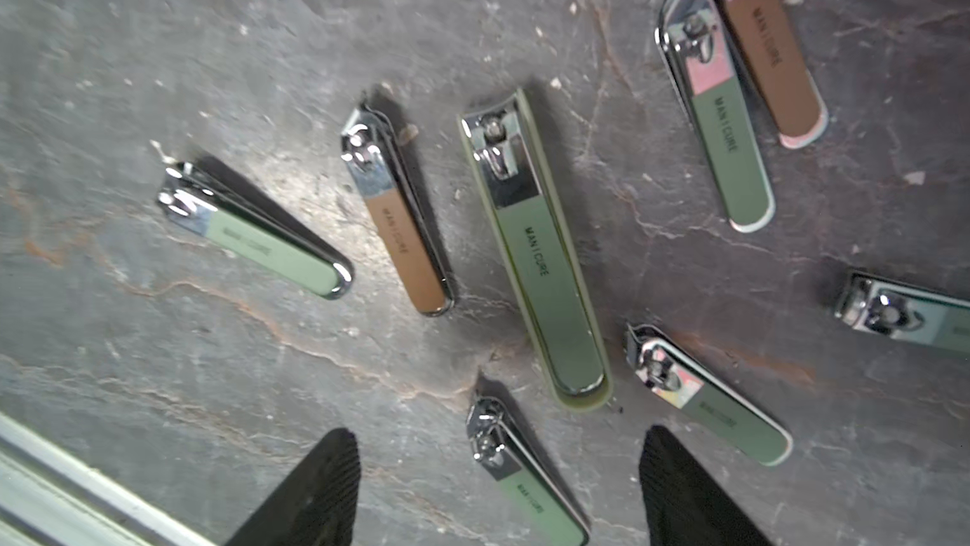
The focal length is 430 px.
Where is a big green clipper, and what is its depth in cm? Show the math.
Location: (538, 252)
Endpoints: (491, 105), (584, 408)
Span in pixels = sqrt((584 - 491)^2 + (408 - 105)^2) = 317 px
Real span: about 8.3 cm
Distance from the camera = focal length * real span / span in pixels = 430 * 8.3 / 317 = 11.3 cm
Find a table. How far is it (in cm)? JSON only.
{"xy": [98, 47], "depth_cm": 12.3}
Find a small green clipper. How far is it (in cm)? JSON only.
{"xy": [523, 475], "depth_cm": 12.5}
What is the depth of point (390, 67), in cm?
11.6
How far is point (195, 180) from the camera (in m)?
0.122
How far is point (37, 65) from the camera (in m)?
0.126
